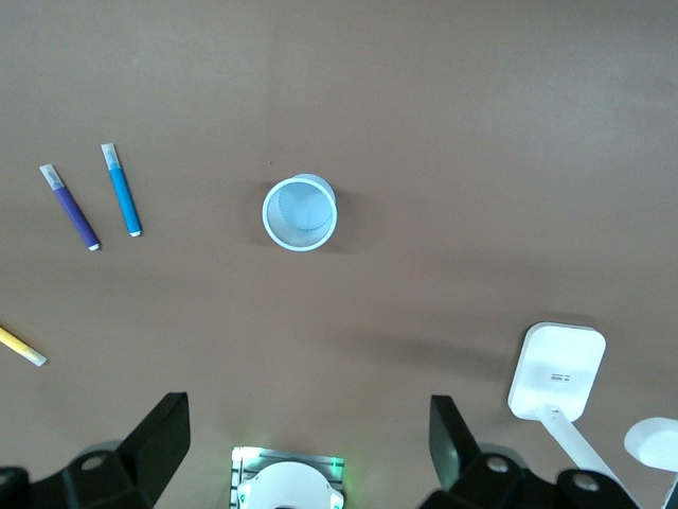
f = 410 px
farther from camera (the surface at 109,325 vs the surface at 504,90) ... the surface at 109,325
distance camera to the surface at 310,260 ... 24 in
the surface at 464,116 range from camera ... 22 in
the surface at 626,118 range from camera ... 21 in
the surface at 516,245 camera range ... 24 in
depth to the surface at 568,207 ... 23 in
